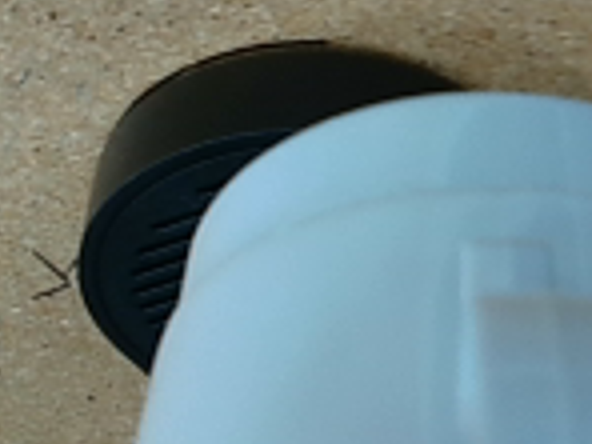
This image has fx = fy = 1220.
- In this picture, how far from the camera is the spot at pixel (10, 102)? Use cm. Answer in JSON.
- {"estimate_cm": 31.1}
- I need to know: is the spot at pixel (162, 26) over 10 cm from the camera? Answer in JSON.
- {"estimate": true}
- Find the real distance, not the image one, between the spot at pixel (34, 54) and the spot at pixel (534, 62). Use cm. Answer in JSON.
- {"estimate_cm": 12.0}
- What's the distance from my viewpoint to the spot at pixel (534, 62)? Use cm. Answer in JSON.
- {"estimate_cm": 29.2}
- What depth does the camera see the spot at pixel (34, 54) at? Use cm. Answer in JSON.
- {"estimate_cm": 29.8}
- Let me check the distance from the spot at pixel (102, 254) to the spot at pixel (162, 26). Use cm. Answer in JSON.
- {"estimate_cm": 5.9}
